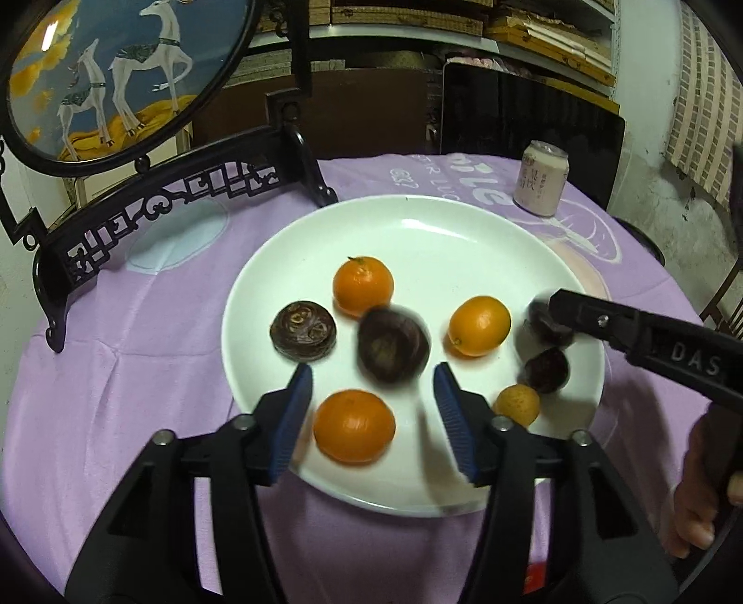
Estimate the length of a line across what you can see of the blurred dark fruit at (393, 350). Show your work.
Actual size ~ 4.1 cm
Edge pixels: (393, 307), (393, 385)
Size in pixels = 385 - 307 = 78 px
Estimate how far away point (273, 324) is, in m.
0.167
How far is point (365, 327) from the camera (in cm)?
14.7
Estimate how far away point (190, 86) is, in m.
0.181
